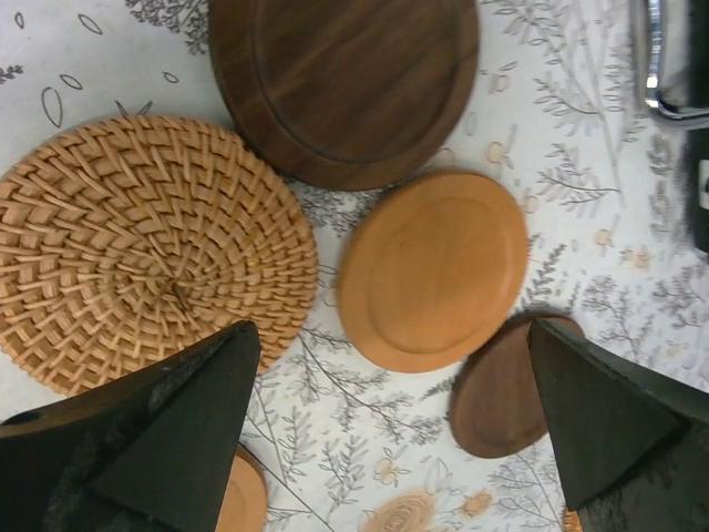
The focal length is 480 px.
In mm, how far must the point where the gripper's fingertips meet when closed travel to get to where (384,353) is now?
56

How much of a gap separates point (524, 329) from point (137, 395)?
7.33 inches

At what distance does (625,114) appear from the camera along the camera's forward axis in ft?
0.690

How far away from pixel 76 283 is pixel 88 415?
81 millimetres

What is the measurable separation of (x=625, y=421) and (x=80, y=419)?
0.092 metres

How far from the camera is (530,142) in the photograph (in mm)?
196

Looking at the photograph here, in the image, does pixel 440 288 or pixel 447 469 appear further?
pixel 447 469

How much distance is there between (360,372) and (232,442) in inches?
3.41

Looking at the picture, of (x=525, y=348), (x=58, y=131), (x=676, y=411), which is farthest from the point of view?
(x=525, y=348)

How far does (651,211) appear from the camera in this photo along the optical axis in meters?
0.243

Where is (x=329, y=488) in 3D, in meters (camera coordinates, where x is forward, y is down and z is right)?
(0.227, 0.106, -0.011)

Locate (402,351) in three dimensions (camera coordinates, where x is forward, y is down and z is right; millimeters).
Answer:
(205, 37, 21)

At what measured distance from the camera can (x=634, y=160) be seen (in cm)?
22.4

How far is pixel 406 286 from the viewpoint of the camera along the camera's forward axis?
0.193m

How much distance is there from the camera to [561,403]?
11.7cm

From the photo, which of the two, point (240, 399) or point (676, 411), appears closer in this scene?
point (676, 411)

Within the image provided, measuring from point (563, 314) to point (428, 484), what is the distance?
0.118 m

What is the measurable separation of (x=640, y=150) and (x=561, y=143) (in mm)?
54

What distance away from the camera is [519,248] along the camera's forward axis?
207 mm

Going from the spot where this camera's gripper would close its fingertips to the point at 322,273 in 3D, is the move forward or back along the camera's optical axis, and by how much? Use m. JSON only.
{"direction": "forward", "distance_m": 0.034}

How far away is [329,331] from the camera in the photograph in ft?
0.636

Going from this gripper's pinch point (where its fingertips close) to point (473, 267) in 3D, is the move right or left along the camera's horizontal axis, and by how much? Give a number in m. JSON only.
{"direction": "right", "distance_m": 0.039}

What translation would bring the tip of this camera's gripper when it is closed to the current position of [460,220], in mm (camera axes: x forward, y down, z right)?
(42, -38, 31)

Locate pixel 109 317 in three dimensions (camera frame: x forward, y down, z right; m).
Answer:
(0.155, 0.016, -0.076)

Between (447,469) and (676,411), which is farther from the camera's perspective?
(447,469)

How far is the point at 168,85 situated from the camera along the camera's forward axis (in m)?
0.141

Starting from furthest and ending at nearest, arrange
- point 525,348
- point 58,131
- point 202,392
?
point 525,348 > point 58,131 > point 202,392
